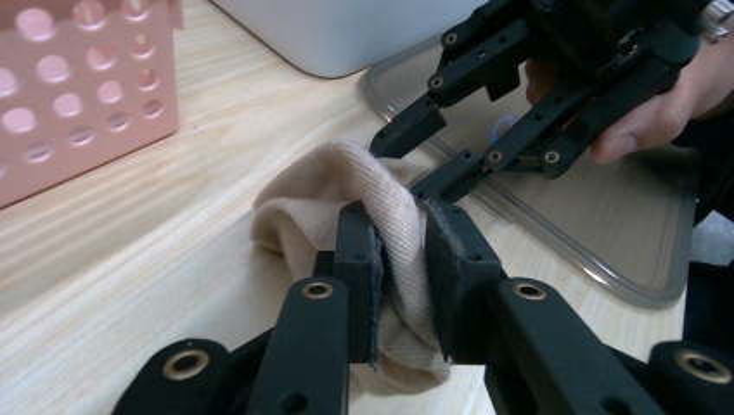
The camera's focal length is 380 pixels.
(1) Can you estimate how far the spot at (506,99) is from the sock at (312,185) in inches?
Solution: 9.0
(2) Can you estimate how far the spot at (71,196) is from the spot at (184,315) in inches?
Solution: 2.8
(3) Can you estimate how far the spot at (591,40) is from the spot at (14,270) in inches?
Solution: 9.2
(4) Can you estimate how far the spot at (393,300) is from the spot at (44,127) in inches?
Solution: 5.5
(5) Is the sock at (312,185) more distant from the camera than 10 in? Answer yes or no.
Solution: No.
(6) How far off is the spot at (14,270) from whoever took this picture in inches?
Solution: 5.3
